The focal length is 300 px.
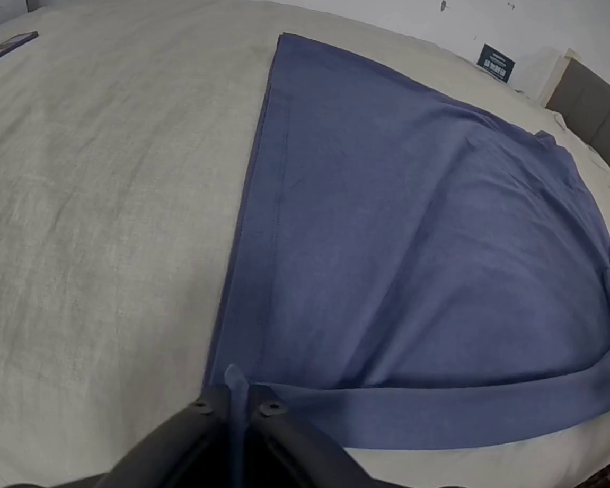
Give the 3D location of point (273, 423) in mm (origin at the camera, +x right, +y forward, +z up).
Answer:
(-7, 77, -52)

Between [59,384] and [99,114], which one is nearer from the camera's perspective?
[59,384]

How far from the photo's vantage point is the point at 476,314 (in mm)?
171

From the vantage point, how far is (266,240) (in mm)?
159

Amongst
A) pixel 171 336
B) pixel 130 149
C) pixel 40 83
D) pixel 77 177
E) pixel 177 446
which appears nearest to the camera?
pixel 177 446

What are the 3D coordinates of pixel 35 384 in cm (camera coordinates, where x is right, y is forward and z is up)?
(-11.2, 8.2, -6.1)

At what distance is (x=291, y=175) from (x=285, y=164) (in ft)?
0.039

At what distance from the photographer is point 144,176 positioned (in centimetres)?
16.4

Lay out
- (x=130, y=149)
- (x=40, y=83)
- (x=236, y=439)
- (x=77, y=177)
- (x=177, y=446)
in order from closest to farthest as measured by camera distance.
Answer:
1. (x=177, y=446)
2. (x=236, y=439)
3. (x=77, y=177)
4. (x=130, y=149)
5. (x=40, y=83)

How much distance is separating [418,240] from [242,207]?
0.115m

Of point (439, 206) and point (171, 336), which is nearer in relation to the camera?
point (171, 336)

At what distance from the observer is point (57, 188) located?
140 millimetres

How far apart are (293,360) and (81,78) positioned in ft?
1.095

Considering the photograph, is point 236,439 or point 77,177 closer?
point 236,439

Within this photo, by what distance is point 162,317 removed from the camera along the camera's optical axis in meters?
0.120

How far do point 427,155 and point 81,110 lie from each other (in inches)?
12.27

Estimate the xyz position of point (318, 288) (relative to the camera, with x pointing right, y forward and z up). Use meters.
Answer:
(0.007, 0.151, -0.022)

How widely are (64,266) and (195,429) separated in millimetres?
110

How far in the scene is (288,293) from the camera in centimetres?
14.5

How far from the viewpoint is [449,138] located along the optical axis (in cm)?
30.5

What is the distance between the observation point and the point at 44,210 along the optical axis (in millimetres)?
129

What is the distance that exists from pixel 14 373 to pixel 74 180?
0.123 metres

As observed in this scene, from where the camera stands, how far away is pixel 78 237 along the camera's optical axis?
12.7 centimetres
